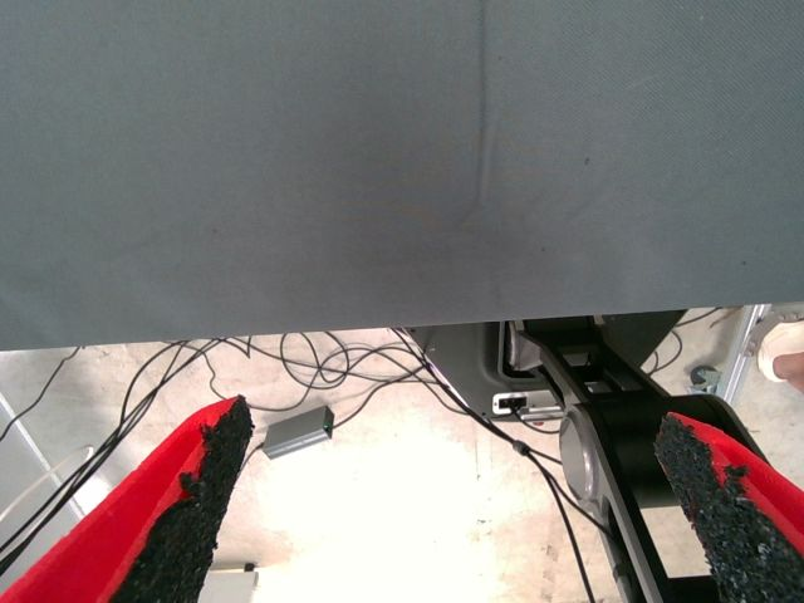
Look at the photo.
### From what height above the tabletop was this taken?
Roughly 21.6 centimeters

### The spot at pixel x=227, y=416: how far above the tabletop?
Roughly 15.1 centimeters

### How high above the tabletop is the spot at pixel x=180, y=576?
Roughly 17.6 centimeters

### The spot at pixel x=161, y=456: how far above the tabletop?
Roughly 16.3 centimeters

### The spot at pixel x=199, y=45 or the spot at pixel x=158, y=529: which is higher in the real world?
The spot at pixel x=158, y=529

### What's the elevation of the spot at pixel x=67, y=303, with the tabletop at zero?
Roughly 0.0 centimeters

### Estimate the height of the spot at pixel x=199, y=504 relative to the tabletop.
Roughly 16.7 centimeters

